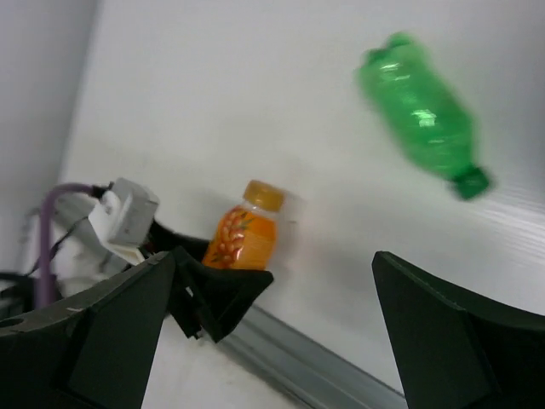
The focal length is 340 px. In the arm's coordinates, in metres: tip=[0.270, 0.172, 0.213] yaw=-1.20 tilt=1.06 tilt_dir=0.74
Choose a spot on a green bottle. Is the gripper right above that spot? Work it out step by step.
Green bottle: pixel (421, 111)
Spot straight below the gripper: (395, 248)
Error right in the image ≈ 0.040 m
Error up in the image ≈ 0.116 m
Image right, in the arm's axes = (cos(yaw), sin(yaw)) = (cos(-1.20), sin(-1.20)) = (0.362, -0.932)
Image up, in the arm's axes = (-sin(yaw), cos(yaw)) = (0.932, 0.362)
Move = error right × image right + error up × image up = 0.040 × (0.362, -0.932) + 0.116 × (0.932, 0.362) = (0.123, 0.005) m
New position = tip + move = (0.270, 0.172) + (0.123, 0.005) = (0.393, 0.177) m
Distance to move = √(0.123² + 0.005²) = 0.123 m
Lined up (within 0.02 m)? 0.123 ≥ 0.02, so no
